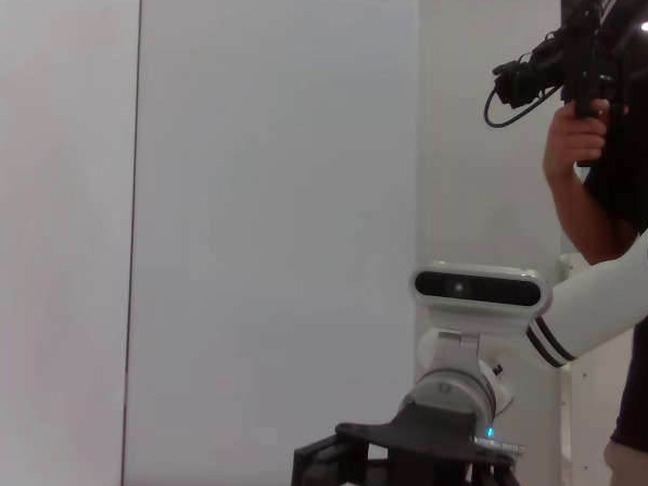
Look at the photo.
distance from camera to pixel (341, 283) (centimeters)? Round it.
85 centimeters.
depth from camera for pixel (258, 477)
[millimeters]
853 millimeters.
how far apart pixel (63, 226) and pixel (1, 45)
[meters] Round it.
0.20 meters.
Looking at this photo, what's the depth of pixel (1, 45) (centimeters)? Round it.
62 centimeters.
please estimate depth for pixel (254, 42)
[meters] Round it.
0.87 meters.
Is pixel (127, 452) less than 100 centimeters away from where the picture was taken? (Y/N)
Y.
